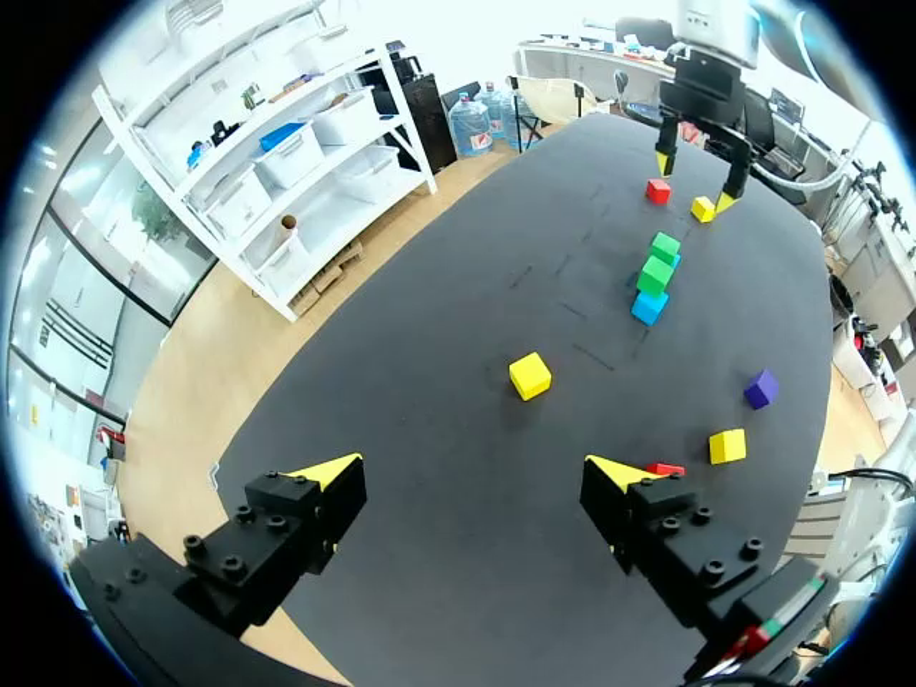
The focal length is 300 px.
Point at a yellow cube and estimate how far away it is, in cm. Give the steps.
Position in the image: (530, 372)
Edge pixels: (521, 358), (539, 392)
Apparent size = √((539 - 521)² + (392 - 358)²) = 38 px
True size ≈ 3.7 cm
Depth = focal length · true size / apparent size = 300 · 3.7 / 38 = 29.2 cm
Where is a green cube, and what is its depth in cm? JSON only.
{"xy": [656, 272], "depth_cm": 26.4}
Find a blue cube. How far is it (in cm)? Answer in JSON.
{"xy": [647, 308], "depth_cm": 28.6}
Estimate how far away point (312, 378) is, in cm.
35.8
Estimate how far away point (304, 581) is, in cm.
23.8
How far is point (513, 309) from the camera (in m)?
0.345
